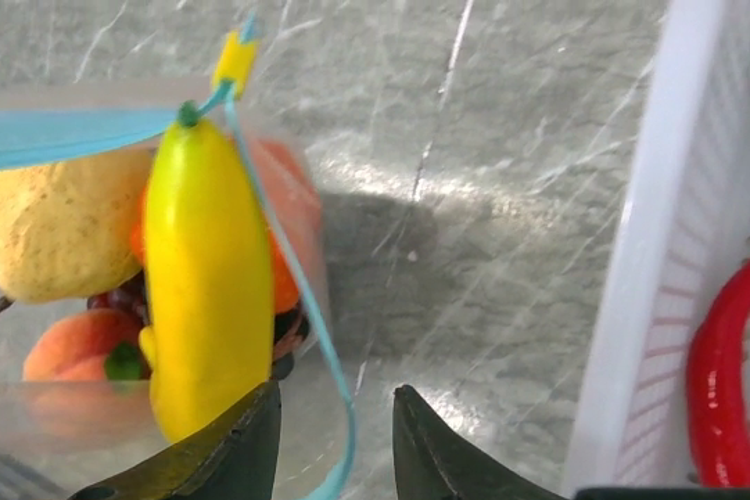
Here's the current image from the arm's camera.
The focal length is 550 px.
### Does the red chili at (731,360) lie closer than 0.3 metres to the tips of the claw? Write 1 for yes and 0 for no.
1

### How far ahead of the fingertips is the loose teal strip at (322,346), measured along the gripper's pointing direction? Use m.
0.105 metres

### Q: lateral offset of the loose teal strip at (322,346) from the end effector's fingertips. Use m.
left: 0.013 metres

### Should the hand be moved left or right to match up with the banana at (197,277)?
left

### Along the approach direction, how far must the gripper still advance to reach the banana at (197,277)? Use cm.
1.9 centimetres

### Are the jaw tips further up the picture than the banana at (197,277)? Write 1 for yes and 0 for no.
0

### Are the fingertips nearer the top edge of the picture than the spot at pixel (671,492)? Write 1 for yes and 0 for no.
1

